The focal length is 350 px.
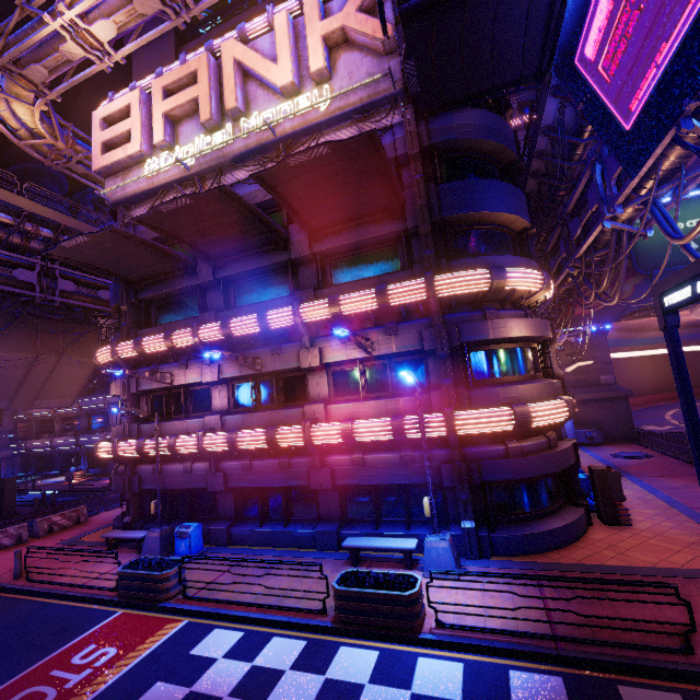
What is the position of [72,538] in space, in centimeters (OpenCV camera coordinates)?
(-1409, 959, 1778)

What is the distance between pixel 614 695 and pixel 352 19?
20.2m

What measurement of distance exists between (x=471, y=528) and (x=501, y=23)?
1521 cm

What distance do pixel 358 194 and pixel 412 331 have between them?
5.29m

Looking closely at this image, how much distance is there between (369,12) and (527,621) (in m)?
20.2

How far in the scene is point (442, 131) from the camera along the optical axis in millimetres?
13312

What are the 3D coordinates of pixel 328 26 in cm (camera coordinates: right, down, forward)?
(-82, -1237, 1339)

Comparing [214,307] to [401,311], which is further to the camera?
[214,307]

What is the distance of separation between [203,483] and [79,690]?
7.90 meters

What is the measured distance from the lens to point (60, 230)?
73.5 ft

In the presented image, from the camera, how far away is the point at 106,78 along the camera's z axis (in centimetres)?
6372

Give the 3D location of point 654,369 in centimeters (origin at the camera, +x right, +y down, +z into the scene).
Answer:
(4988, 313, 5731)

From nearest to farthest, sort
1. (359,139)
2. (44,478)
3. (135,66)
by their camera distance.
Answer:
(359,139) → (135,66) → (44,478)

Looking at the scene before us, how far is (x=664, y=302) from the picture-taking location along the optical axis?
24.2 feet

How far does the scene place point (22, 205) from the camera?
20.4m

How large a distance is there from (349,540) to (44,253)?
53.3ft

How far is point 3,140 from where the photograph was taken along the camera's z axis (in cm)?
5550

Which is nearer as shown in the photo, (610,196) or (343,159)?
(343,159)

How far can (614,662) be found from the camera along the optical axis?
22.1 ft

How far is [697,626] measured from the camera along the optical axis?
7395 millimetres

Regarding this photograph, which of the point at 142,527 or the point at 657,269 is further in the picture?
the point at 657,269

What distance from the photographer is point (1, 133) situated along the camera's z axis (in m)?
55.7

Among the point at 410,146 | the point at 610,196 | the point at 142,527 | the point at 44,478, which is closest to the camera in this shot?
the point at 610,196
